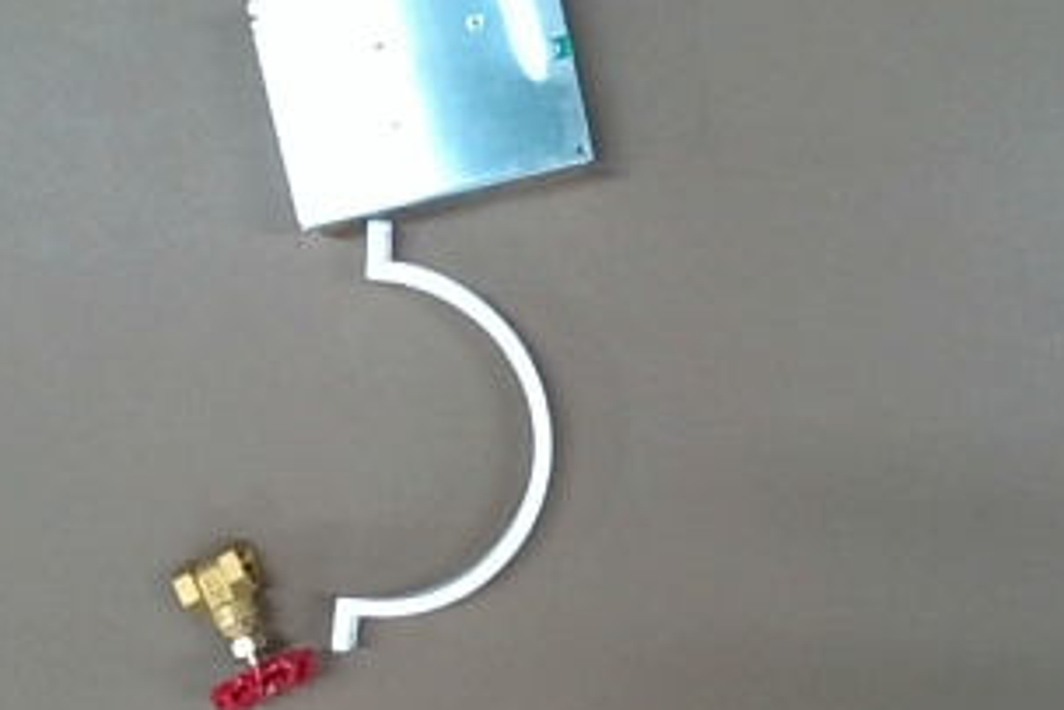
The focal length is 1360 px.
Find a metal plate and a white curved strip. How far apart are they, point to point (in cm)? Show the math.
Metal plate: pixel (418, 78), depth: about 57.5 cm
White curved strip: pixel (386, 271), depth: about 60.2 cm
Difference in the image plane: about 7.9 cm
Depth difference = 60.2 - 57.5 = 2.7 cm
Distance = sqrt(difference in the image plane^2 + depth difference^2) = sqrt(7.9^2 + 2.7^2) = 8.3 cm
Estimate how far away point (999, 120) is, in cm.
60.0
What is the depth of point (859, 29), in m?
0.598
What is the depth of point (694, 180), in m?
0.612
